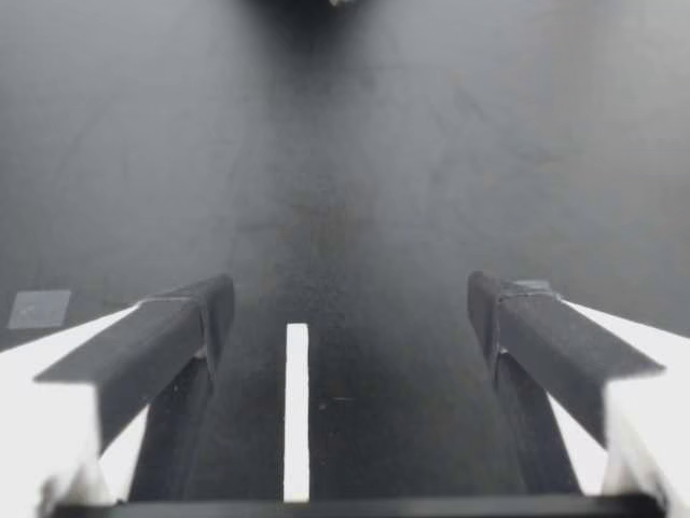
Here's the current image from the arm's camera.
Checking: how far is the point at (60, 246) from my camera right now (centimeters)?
Roughly 32.3 cm
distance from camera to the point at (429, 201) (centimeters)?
Roughly 35.3 cm
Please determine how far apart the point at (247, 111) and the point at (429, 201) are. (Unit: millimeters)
Roughly 119 mm
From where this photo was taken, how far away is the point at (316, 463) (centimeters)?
Roughly 26.4 cm
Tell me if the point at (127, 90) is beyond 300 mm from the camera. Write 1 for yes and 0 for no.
1
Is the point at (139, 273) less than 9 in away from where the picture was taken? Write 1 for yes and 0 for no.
0
